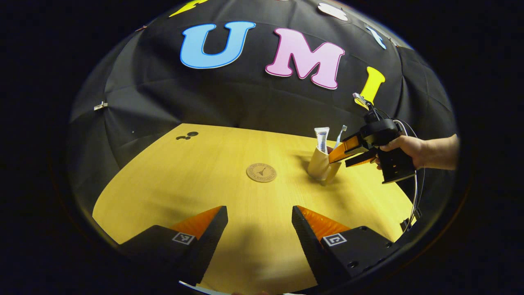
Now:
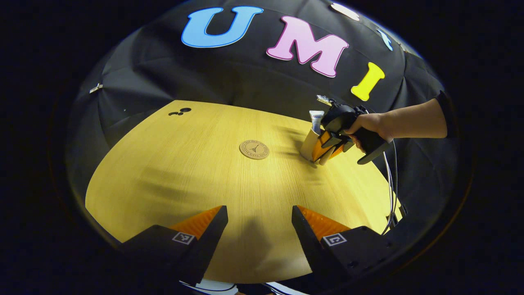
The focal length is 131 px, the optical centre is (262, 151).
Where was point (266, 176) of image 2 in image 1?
[274, 199]
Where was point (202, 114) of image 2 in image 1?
[208, 138]
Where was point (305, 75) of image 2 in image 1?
[307, 90]
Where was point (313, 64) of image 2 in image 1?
[313, 77]
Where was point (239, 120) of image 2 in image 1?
[246, 142]
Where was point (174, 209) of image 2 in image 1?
hidden
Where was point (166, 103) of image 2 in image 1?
[174, 126]
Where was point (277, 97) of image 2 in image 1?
[282, 116]
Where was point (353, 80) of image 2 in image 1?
[355, 89]
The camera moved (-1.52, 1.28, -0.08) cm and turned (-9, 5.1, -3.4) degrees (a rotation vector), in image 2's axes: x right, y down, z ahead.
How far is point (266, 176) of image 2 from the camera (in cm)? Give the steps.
Same point in image 1: (274, 199)
Lens distortion: too large to triangulate
Depth ≈ 30.8 cm
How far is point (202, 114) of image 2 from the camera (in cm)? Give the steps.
Same point in image 1: (208, 138)
Lens distortion: too large to triangulate
Depth ≈ 47.7 cm
